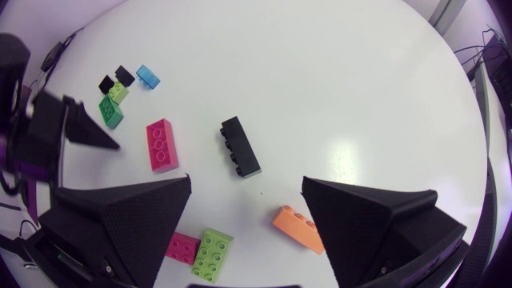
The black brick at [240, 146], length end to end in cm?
Around 6.4 cm
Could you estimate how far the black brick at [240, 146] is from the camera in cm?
Around 18.7 cm
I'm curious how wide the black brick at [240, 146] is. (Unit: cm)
Around 2.1 cm
